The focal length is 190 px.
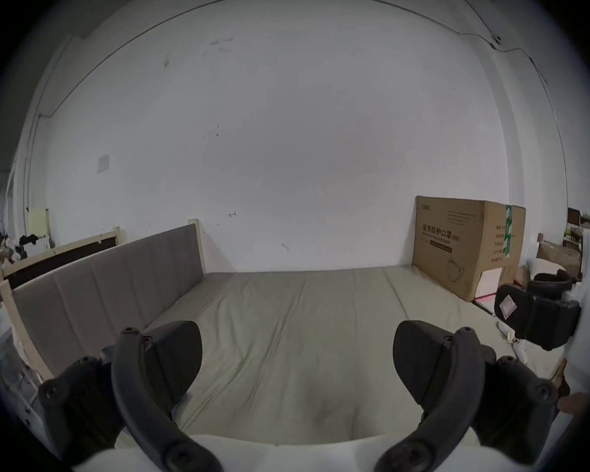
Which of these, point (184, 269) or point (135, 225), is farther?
point (135, 225)

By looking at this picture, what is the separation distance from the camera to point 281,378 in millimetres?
412

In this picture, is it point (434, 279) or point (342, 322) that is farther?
point (434, 279)

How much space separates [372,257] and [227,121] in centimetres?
131.2

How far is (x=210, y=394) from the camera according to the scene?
33.7cm

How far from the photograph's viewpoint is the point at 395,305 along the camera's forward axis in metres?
0.72

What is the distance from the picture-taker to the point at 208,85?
96.0 centimetres

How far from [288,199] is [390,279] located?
30.16 inches

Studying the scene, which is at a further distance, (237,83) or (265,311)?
(237,83)

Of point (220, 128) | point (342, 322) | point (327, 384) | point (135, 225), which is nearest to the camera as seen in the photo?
point (327, 384)

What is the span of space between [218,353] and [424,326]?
0.62 metres

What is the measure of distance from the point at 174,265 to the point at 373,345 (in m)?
0.96

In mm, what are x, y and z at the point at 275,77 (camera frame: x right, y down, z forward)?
(-135, -1054, 955)

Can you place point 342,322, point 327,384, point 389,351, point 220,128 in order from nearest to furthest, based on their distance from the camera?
point 327,384 < point 389,351 < point 342,322 < point 220,128

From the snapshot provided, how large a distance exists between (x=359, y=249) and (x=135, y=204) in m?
1.72

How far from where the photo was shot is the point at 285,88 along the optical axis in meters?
0.97

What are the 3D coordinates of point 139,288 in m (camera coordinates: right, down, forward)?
(-0.628, 0.212, 0.573)

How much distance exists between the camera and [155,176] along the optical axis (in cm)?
109.1

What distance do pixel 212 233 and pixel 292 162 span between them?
682 mm

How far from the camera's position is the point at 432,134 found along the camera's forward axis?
0.99m

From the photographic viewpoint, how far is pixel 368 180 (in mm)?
1093

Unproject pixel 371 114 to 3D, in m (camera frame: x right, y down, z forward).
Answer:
(0.493, -0.797, 0.998)

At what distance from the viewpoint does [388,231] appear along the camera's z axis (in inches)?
45.40
